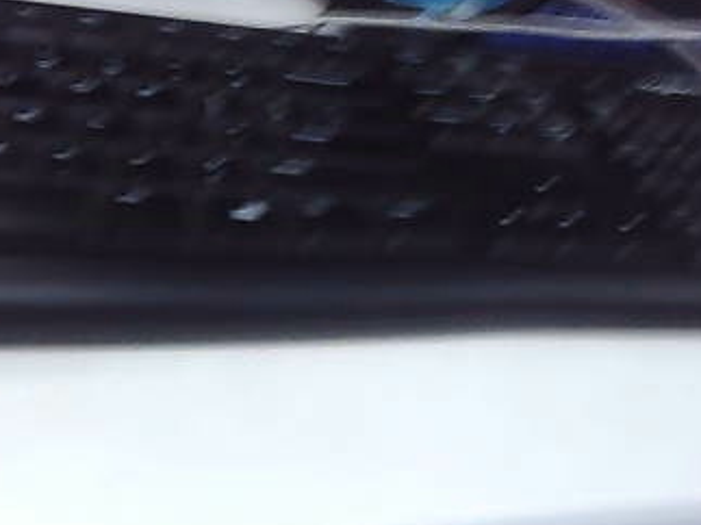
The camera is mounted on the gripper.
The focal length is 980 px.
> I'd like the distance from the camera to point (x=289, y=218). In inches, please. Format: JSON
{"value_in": 10.0}
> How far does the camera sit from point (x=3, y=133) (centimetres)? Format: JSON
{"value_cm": 25.6}
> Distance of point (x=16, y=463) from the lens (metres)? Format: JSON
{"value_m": 0.198}
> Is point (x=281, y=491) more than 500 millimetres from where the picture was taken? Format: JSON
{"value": false}
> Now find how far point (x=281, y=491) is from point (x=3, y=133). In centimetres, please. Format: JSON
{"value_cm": 12.2}
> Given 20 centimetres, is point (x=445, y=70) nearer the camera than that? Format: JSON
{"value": false}
